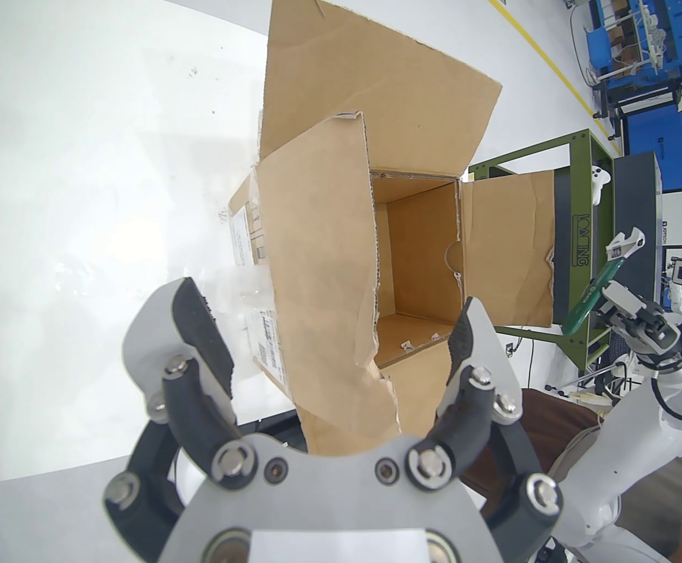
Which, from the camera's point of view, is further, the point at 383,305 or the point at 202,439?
the point at 383,305

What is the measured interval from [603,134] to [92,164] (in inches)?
218.93

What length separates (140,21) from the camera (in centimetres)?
29.6

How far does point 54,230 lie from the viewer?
0.260 metres

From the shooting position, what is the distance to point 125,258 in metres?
0.299

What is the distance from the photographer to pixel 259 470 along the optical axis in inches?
2.17

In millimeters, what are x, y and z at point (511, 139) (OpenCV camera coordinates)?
(1389, -1157, 2102)

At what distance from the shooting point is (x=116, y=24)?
11.07 inches

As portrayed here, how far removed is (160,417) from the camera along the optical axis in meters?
0.071

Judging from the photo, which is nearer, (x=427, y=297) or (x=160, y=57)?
(x=160, y=57)

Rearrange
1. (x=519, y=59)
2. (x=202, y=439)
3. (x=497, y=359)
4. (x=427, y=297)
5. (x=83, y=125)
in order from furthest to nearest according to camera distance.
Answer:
1. (x=519, y=59)
2. (x=427, y=297)
3. (x=83, y=125)
4. (x=497, y=359)
5. (x=202, y=439)

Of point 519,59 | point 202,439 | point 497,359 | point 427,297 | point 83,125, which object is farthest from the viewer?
point 519,59

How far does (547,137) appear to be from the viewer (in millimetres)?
2521

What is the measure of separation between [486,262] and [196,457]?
0.442m

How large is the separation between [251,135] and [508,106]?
2.592 metres

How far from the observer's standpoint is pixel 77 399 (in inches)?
10.64

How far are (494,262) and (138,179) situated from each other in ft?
1.666

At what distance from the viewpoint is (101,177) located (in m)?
0.284

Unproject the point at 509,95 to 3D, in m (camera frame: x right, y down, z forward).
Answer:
(1.396, -1.540, 2.111)

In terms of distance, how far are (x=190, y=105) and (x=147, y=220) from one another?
0.166m

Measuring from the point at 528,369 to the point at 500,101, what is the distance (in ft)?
7.545

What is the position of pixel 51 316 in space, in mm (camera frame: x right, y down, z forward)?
(-323, 38, 259)

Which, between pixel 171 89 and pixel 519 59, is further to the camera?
pixel 519 59
